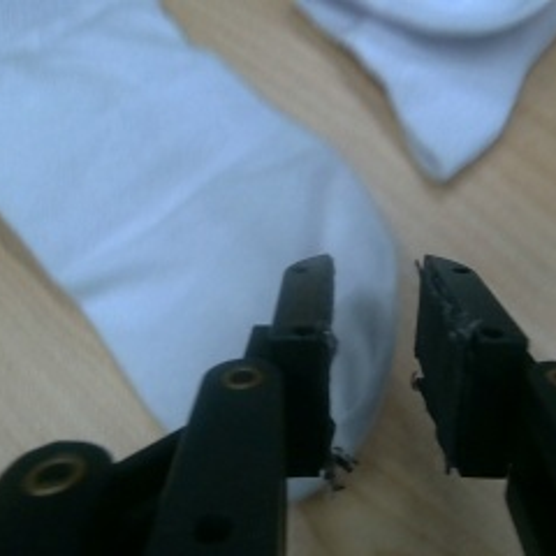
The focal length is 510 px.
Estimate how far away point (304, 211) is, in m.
0.13
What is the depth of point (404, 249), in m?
0.14
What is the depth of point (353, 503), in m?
0.12
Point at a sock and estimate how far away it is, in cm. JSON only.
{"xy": [165, 191], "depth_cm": 14.4}
